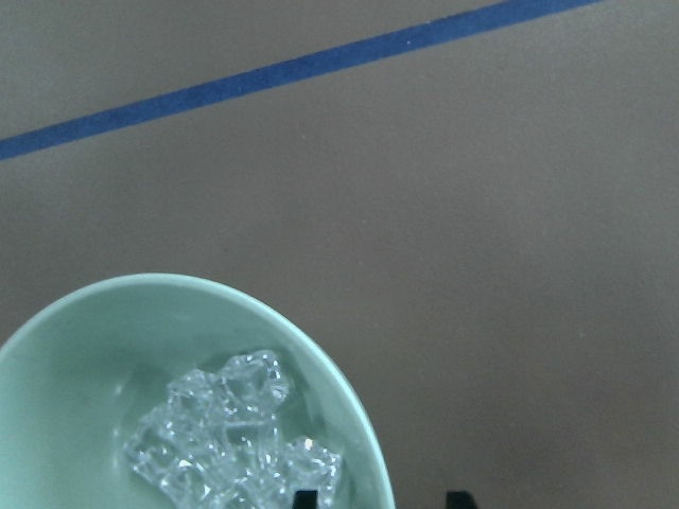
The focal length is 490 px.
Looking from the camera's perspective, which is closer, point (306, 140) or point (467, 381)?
point (467, 381)

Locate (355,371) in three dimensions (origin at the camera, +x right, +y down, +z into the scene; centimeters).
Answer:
(0.5, 4.3, 17.9)

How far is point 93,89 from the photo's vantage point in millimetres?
220

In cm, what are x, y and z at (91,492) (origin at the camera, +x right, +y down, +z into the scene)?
(-8.8, 8.5, 17.4)

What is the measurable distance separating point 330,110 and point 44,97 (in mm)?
137

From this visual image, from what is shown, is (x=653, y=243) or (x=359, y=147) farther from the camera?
(x=359, y=147)

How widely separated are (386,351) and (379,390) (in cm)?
1.4

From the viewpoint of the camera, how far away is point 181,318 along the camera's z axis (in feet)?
0.53

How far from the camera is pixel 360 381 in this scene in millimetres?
178

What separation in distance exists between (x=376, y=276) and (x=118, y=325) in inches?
3.53

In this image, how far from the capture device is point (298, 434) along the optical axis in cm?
17.2

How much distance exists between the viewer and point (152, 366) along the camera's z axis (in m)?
0.18

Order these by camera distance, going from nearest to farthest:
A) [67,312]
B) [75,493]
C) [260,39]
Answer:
[67,312]
[75,493]
[260,39]

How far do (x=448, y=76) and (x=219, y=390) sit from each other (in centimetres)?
14.3

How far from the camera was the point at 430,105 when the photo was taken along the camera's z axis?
18.5cm

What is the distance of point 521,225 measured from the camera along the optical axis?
0.17m

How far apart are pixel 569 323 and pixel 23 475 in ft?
0.62

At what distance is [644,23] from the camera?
0.562 feet

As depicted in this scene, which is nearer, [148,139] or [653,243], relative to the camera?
[653,243]

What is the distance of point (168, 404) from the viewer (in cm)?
17.7

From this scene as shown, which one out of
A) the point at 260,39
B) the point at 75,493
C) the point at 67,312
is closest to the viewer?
the point at 67,312

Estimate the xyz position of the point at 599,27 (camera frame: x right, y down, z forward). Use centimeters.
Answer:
(9.2, -8.1, 17.4)

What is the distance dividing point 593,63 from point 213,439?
18.9 centimetres
